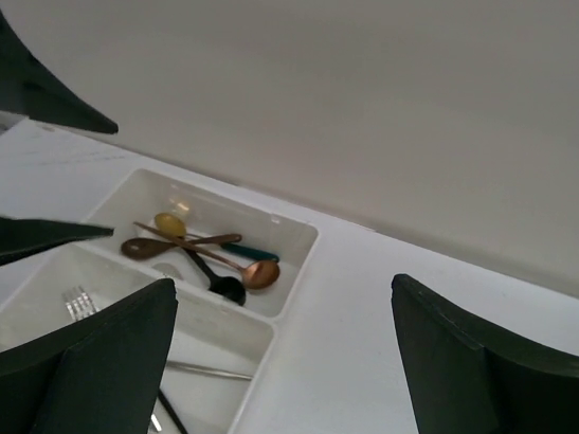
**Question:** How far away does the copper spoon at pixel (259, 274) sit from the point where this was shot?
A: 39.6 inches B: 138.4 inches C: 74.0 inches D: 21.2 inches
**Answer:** D: 21.2 inches

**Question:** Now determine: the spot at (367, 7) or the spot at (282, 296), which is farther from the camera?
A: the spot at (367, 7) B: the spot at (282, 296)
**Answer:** B: the spot at (282, 296)

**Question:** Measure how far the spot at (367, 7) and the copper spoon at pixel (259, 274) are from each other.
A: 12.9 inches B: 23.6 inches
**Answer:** A: 12.9 inches

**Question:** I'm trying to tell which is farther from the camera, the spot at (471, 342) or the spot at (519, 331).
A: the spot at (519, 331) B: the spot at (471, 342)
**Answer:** A: the spot at (519, 331)

